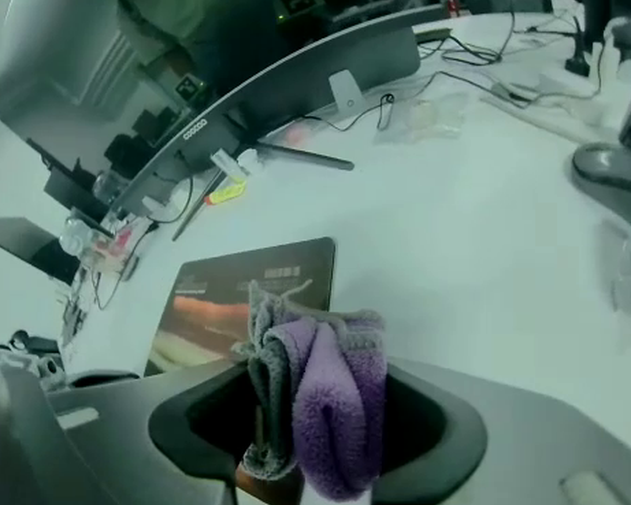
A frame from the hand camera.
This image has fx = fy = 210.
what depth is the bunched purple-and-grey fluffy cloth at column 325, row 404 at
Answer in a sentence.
Along the camera's viewing axis, the bunched purple-and-grey fluffy cloth at column 325, row 404 is 0.064 m out.
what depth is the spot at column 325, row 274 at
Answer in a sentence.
Along the camera's viewing axis, the spot at column 325, row 274 is 0.155 m out.
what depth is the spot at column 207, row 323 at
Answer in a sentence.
Along the camera's viewing axis, the spot at column 207, row 323 is 0.187 m out.
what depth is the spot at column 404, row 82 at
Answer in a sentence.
Along the camera's viewing axis, the spot at column 404, row 82 is 0.248 m out.
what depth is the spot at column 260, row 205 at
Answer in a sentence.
Along the camera's viewing axis, the spot at column 260, row 205 is 0.251 m out.
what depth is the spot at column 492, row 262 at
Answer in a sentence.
Along the camera's viewing axis, the spot at column 492, row 262 is 0.105 m out.
